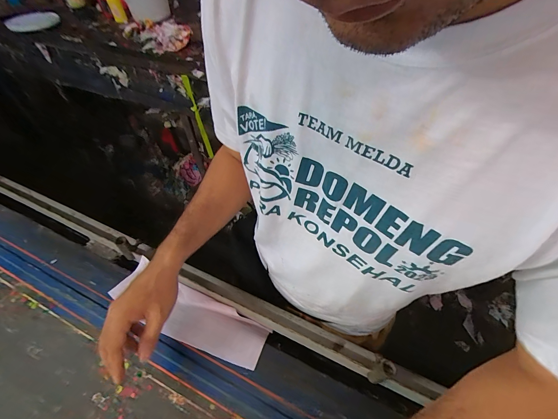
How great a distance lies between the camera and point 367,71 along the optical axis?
0.619 feet

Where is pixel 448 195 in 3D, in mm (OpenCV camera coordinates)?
(125, -10, 203)

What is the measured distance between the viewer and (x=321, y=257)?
1.197 feet

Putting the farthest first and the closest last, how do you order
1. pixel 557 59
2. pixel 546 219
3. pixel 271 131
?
pixel 271 131 → pixel 546 219 → pixel 557 59

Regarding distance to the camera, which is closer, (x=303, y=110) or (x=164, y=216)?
(x=303, y=110)

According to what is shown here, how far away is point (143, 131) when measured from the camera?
2.105 m

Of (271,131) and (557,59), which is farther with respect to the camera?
(271,131)

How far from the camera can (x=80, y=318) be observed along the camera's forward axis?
495mm

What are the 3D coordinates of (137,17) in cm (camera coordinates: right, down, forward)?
(-61.5, -83.0, 119.4)

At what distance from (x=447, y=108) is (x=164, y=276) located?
1.253ft

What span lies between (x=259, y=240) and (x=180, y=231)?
0.404 feet

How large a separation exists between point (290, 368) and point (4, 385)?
451mm

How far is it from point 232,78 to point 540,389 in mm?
448

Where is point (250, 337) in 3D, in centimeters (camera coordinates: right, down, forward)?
(-5.2, 23.1, 49.9)

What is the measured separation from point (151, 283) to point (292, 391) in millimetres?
274

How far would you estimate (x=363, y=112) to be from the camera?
205mm

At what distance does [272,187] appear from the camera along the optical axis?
0.326 metres

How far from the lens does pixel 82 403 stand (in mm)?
416

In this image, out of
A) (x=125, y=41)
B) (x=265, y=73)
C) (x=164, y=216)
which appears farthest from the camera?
(x=164, y=216)

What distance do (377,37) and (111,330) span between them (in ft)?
1.382

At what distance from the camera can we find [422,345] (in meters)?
1.325

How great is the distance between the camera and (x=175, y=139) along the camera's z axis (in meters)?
1.790
